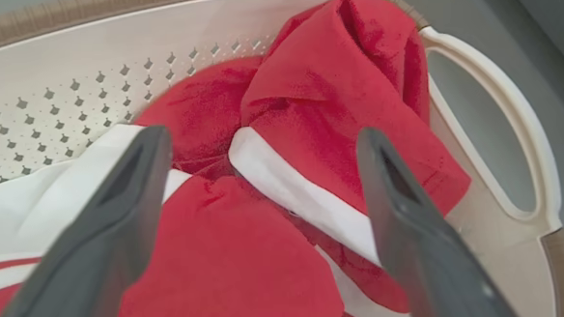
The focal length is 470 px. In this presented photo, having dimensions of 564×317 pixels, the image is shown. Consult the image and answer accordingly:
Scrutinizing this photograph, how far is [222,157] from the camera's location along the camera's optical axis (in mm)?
277

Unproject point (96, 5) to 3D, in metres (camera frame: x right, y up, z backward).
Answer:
(-0.079, 0.065, -0.191)

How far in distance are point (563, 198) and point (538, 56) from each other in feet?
0.49

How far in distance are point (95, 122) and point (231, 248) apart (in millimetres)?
108

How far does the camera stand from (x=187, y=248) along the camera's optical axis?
0.769 ft

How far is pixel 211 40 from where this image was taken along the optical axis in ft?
0.81

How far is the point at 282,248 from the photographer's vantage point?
0.771 feet

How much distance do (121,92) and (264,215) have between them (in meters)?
0.10

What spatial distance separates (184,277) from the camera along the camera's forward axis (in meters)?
0.22

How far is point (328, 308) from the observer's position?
0.22m

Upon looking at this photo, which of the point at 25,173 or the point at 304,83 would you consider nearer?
the point at 304,83

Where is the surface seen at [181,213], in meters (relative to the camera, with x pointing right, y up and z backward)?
(-0.052, -0.028, -0.246)

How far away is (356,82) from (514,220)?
10.9 cm

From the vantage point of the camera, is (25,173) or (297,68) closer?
(297,68)

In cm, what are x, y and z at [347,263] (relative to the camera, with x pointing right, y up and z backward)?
(3.7, -5.9, -27.0)

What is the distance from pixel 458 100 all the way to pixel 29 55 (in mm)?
368

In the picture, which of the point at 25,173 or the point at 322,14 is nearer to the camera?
the point at 322,14

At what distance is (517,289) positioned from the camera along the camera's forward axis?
9.40 inches

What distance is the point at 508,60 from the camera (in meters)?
0.47

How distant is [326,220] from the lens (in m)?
0.24

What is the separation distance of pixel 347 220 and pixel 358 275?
0.05 metres
